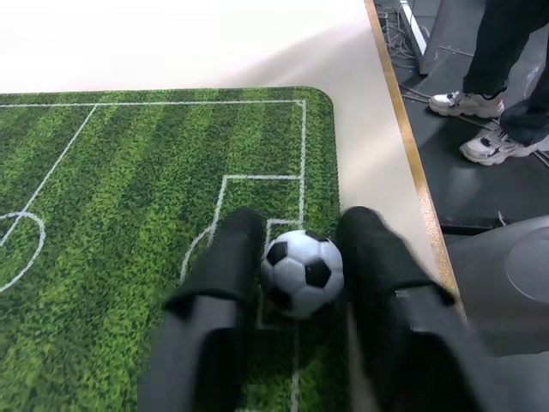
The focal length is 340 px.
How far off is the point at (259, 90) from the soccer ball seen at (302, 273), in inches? ~4.9 inches
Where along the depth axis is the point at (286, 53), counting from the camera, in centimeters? ~20.6 centimeters
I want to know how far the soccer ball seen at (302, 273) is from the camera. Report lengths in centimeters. ~8.0 centimeters
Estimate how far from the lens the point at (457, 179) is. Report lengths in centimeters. ~95.3 centimeters
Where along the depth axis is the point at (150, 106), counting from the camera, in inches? ~6.9 inches
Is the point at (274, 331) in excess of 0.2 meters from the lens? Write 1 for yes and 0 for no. 0
